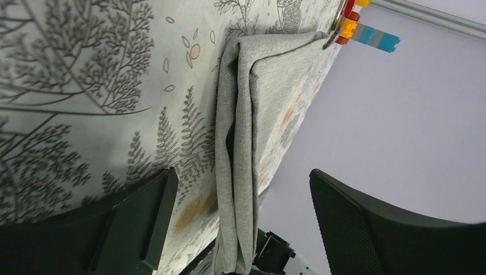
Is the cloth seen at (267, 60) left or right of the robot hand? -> right
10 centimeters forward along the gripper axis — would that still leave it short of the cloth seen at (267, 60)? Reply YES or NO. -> NO.
